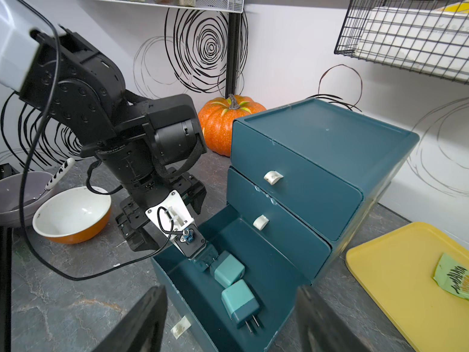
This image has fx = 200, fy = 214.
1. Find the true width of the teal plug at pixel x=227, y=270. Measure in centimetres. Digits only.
4.6
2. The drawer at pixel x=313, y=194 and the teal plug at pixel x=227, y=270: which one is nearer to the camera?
drawer
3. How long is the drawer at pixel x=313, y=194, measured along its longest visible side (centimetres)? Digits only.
17.9
